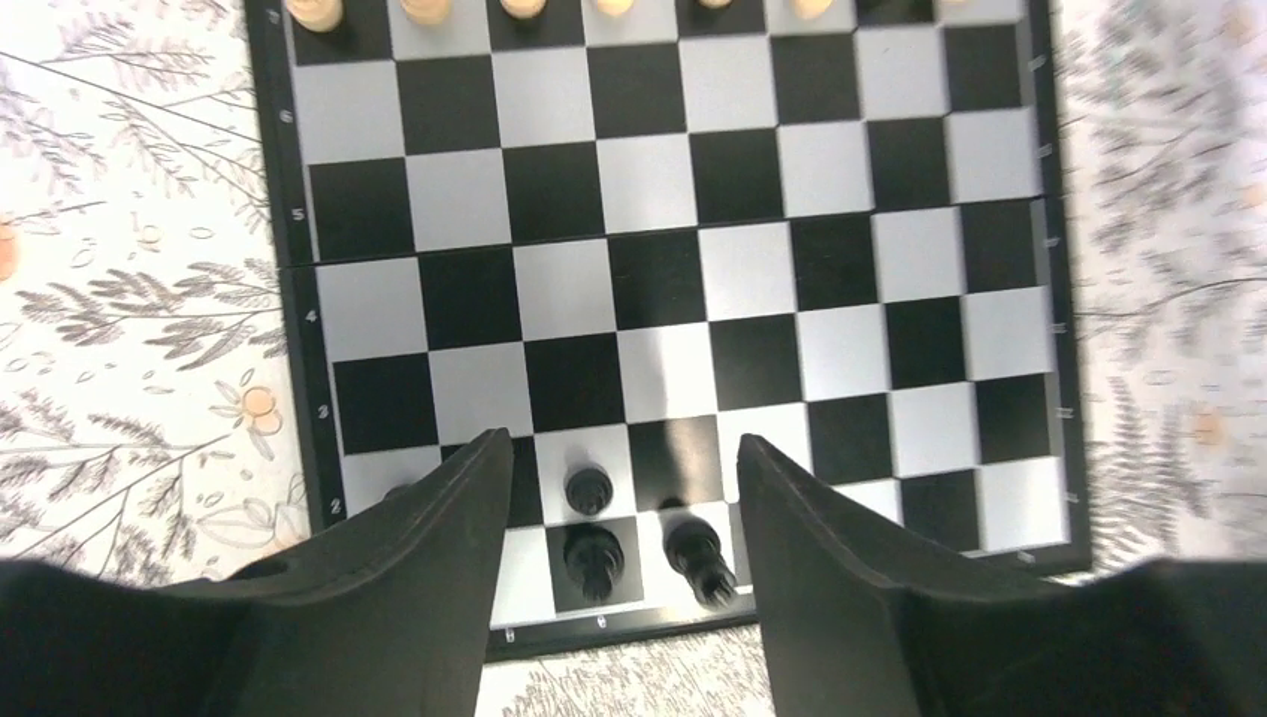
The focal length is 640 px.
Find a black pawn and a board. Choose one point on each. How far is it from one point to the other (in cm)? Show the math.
Black pawn: pixel (692, 544), depth ~ 21.5 cm
Board: pixel (671, 227), depth ~ 22.0 cm
Gap across the image ~ 10.7 cm
Depth gap = 22.0 - 21.5 = 0.5 cm
Total distance = sqrt(gap across the image**2 + depth gap**2) = sqrt(10.7**2 + 0.5**2) = 10.7 cm
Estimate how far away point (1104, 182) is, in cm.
25.4
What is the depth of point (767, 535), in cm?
11.7
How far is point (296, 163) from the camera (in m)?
0.208
